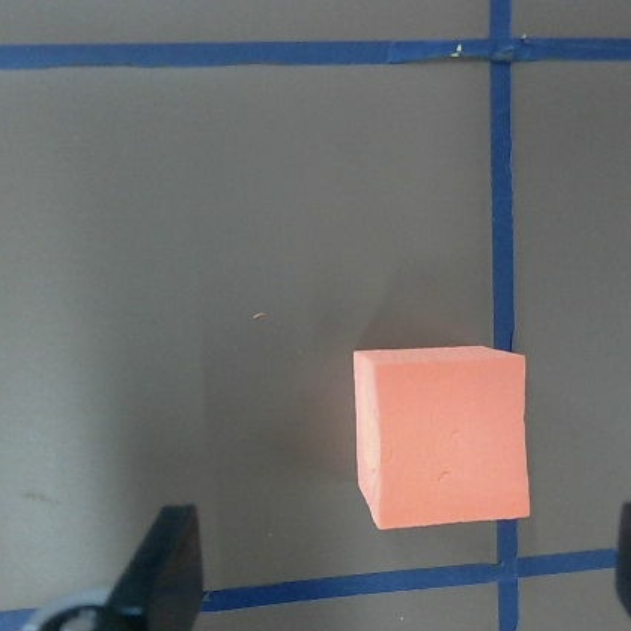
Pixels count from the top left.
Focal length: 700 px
So is the orange block left of the fingers, or right of them?
A. right
B. left
A.
What's the forward offset of the orange block from the fingertips along the tool axis?
A. 96 millimetres
B. 181 millimetres
A.
